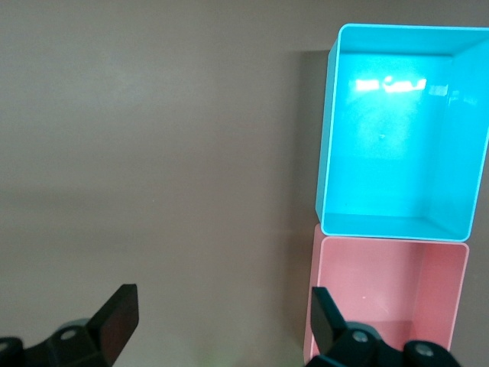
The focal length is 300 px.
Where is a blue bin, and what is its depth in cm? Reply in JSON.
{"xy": [406, 121], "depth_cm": 53.5}
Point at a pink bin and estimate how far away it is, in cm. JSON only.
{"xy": [396, 286], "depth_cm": 59.3}
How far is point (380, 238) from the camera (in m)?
0.47
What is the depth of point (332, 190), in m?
0.56
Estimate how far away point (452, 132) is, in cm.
51.0
